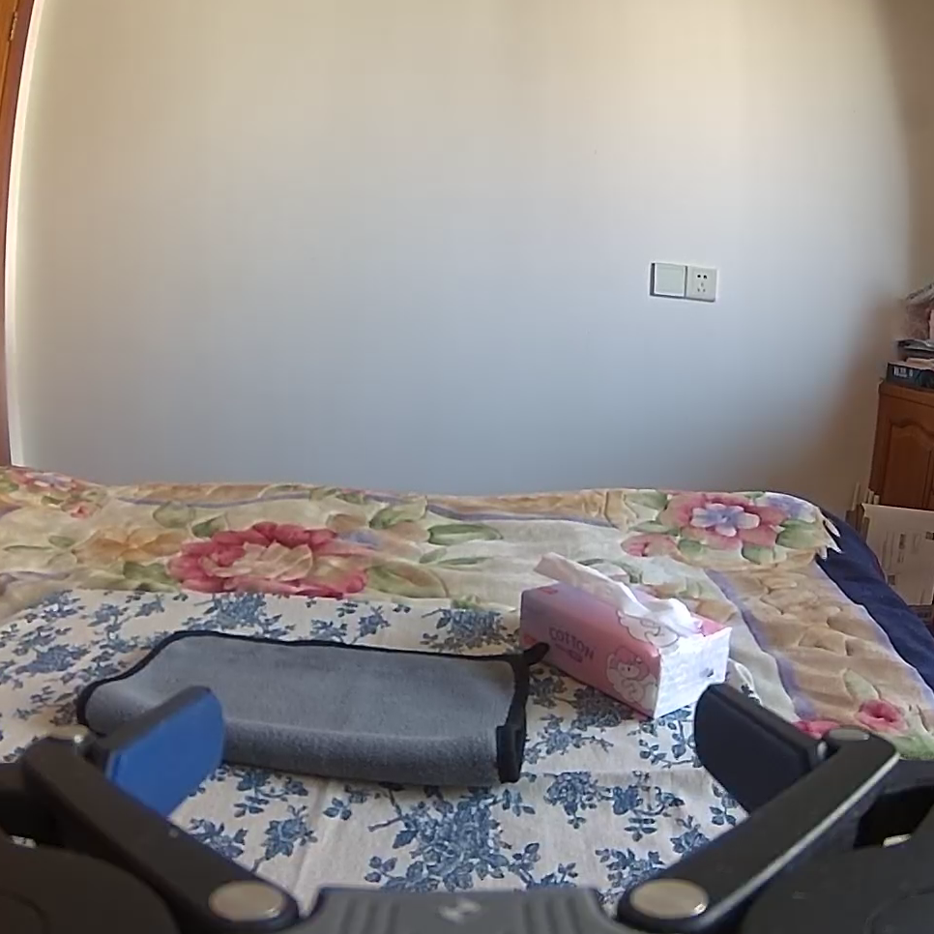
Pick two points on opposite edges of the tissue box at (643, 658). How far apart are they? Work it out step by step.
Real span ≈ 17.3 cm
Opposite edges: (521, 629), (724, 678)
Apparent span = √((724 − 521)² + (678 − 629)²) = 209 px
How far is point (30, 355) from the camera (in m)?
1.860
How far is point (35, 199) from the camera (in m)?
1.723
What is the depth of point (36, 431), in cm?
192.8
